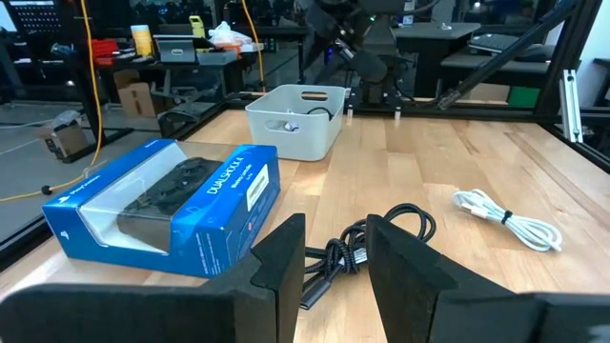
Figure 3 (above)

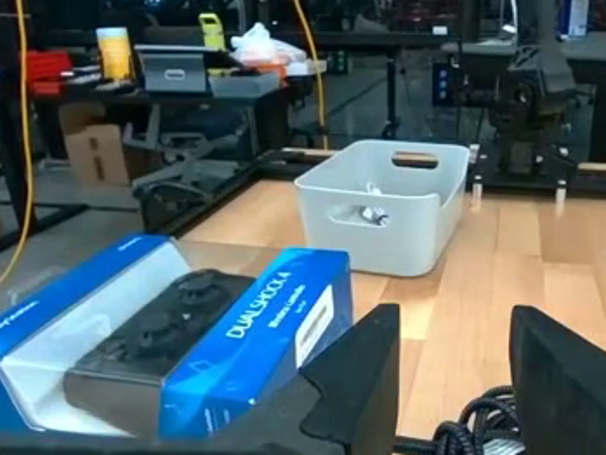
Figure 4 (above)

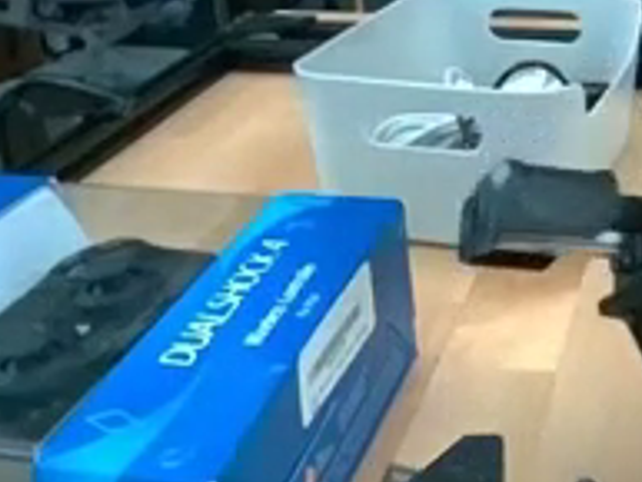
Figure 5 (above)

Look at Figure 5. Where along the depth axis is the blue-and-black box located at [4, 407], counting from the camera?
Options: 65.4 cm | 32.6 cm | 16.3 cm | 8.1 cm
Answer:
32.6 cm
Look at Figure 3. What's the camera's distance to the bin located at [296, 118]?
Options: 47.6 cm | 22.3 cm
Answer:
47.6 cm
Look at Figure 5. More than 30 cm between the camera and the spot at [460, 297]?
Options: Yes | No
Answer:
Yes
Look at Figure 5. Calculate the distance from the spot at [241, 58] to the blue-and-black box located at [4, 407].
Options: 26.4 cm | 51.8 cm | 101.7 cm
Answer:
51.8 cm
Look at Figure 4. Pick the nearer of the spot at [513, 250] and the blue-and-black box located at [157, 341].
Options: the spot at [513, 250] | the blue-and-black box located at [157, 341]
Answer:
the blue-and-black box located at [157, 341]
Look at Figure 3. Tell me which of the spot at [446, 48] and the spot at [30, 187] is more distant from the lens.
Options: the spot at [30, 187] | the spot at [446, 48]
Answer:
the spot at [30, 187]
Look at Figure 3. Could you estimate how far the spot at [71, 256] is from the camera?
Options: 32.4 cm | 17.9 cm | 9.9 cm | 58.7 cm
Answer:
32.4 cm
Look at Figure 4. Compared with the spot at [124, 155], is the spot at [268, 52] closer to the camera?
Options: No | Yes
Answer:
Yes
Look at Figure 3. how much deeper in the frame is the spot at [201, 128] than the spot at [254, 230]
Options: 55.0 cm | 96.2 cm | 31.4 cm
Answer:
31.4 cm
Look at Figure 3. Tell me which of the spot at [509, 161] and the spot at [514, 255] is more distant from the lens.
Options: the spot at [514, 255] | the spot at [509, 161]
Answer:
the spot at [509, 161]
